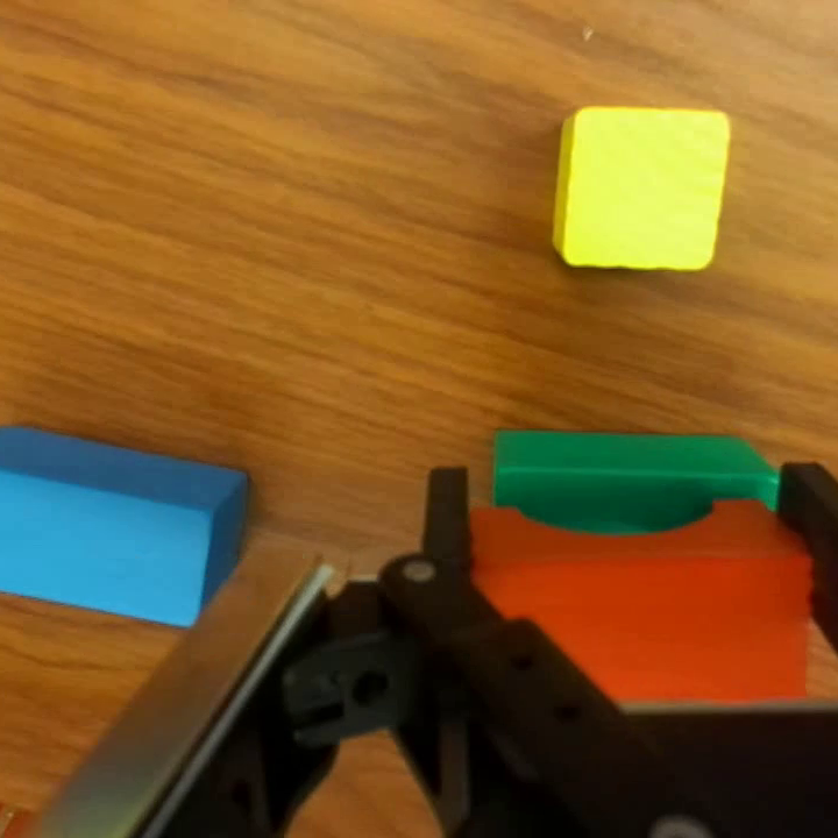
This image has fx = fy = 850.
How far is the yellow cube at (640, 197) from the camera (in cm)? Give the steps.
Physical span: about 3.0 cm
Opposite edges: (637, 269), (645, 107)
Span in the image = sqrt((645 - 637)^2 + (269 - 107)^2) = 162 px
Depth = focal length * physical span / span in the image = 850 * 3.0 / 162 = 15.7 cm
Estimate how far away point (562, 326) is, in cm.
20.1
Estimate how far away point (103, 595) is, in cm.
18.5
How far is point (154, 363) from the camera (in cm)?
20.5
